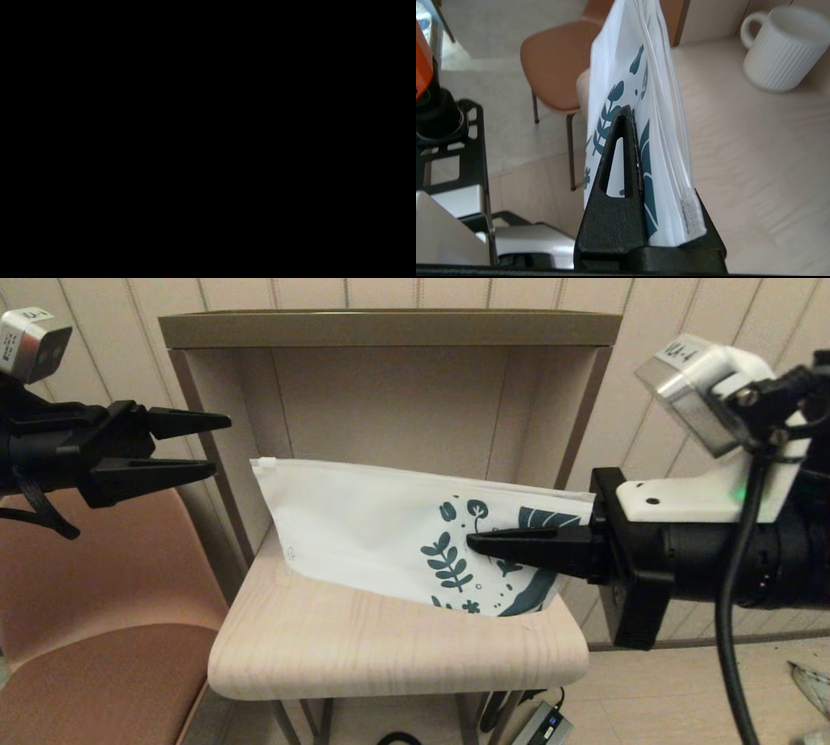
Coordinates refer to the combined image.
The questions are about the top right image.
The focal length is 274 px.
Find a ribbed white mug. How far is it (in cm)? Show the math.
Location: (784, 50)
Opposite edges: (747, 16), (812, 69)
Size in the image = √((812 - 747)² + (69 - 16)²) = 84 px
Physical size ≈ 12.4 cm
Distance = focal length × physical size / size in the image = 274 × 12.4 / 84 = 40.4 cm
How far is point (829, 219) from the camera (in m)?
0.297
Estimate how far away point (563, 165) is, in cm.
119.5
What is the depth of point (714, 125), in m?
0.387
